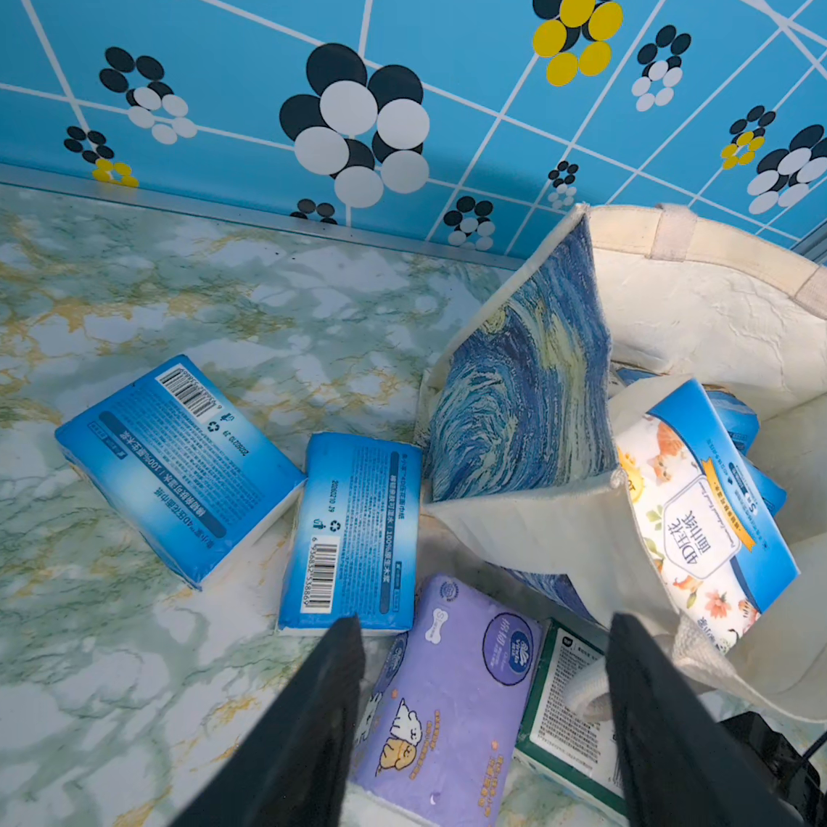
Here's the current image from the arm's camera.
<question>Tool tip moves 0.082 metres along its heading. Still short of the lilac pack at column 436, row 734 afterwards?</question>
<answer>yes</answer>
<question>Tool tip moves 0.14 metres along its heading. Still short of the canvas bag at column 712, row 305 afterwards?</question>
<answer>yes</answer>
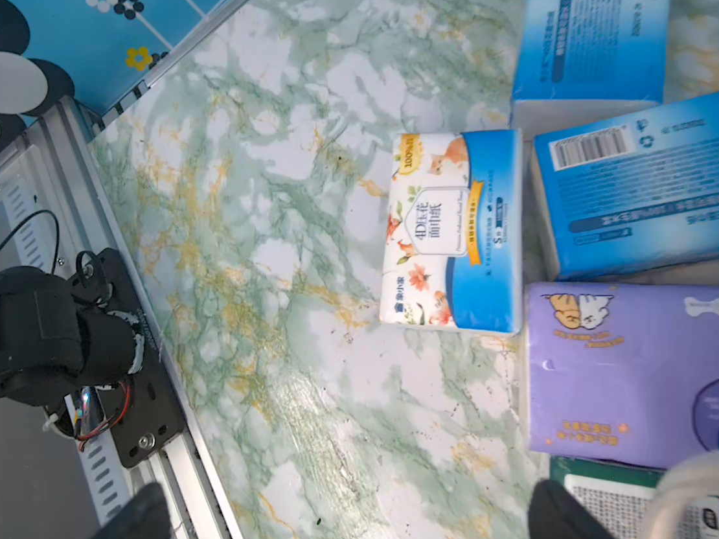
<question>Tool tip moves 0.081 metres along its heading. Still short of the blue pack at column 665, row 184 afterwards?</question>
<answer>yes</answer>
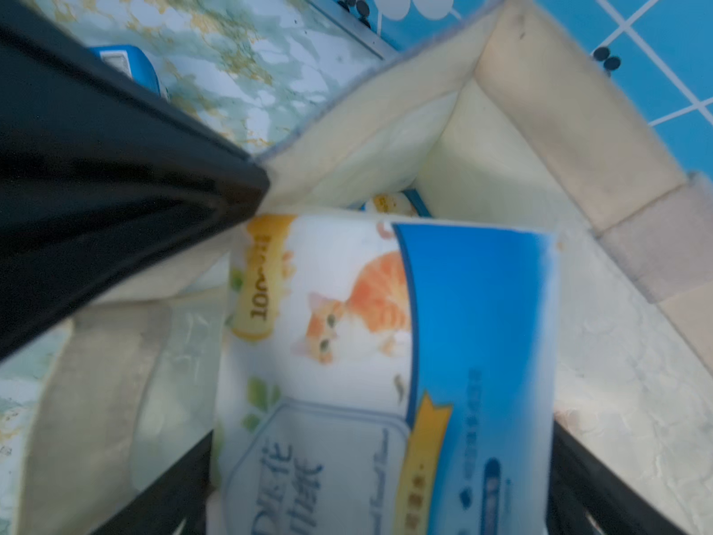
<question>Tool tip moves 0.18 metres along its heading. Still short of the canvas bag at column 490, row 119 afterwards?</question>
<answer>no</answer>
